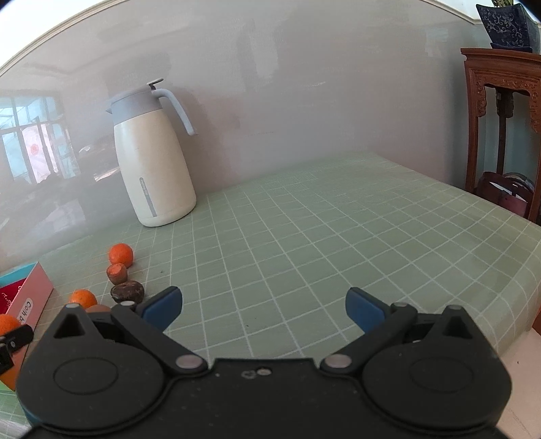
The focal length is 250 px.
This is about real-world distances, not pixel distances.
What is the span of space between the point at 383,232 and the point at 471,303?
14.8 centimetres

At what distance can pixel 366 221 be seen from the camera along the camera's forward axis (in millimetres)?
327

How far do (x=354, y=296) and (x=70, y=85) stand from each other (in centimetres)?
65.7

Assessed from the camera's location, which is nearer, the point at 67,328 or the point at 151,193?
the point at 67,328

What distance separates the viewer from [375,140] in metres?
0.638

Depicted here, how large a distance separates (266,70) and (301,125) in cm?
15.7

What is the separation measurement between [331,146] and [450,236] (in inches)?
16.39

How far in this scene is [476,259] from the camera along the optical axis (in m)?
0.206

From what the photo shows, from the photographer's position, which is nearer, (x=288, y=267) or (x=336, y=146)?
(x=288, y=267)

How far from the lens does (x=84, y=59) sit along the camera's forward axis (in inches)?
14.25

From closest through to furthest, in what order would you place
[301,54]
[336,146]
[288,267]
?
[288,267]
[301,54]
[336,146]

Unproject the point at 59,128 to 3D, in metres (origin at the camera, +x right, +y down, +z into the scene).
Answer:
(-0.487, -0.220, 0.403)

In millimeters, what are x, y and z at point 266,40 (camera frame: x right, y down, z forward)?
(-6, -409, 469)

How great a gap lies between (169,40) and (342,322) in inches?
23.32

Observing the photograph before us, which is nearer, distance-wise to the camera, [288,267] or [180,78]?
[288,267]

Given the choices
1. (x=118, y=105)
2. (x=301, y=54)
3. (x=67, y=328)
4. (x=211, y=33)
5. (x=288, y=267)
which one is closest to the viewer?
(x=67, y=328)

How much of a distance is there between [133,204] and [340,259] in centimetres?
38.3

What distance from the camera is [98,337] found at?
0.184 ft

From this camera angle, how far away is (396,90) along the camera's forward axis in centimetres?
59.7

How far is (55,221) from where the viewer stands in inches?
18.66

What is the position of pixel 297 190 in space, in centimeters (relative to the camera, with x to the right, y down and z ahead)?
(5.0, -5.5, 46.8)

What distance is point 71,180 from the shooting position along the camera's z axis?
18.04 inches

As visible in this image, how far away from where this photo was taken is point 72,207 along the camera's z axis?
0.480m
